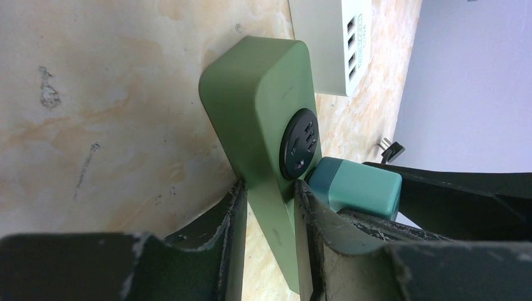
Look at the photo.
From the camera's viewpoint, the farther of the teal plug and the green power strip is the teal plug.
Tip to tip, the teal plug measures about 4.8 cm.
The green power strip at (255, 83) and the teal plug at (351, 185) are 8.0 cm apart.
